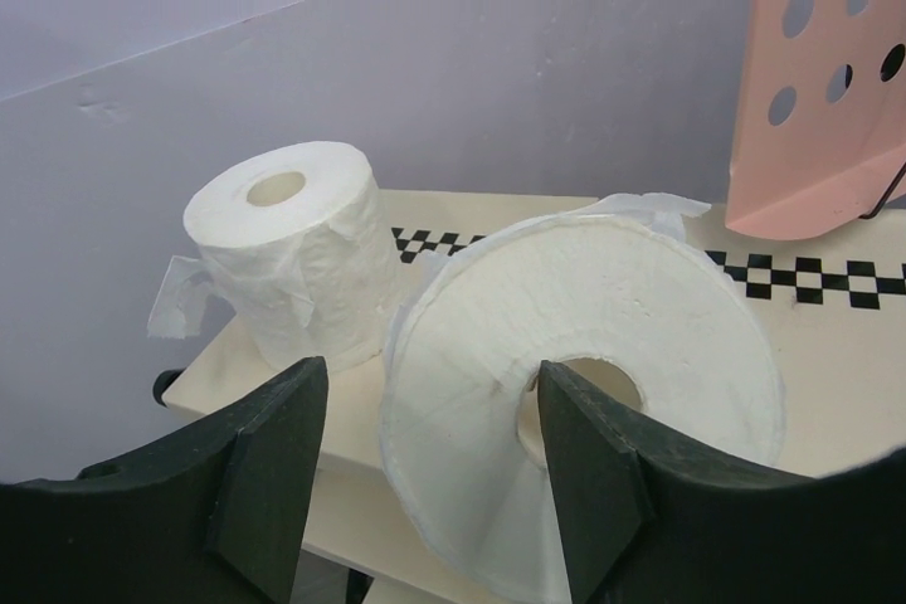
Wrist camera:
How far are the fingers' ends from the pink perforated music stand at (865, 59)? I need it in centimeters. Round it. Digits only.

31

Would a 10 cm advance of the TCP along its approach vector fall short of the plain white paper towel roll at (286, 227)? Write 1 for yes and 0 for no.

1

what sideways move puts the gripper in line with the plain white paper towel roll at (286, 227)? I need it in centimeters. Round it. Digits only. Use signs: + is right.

-8

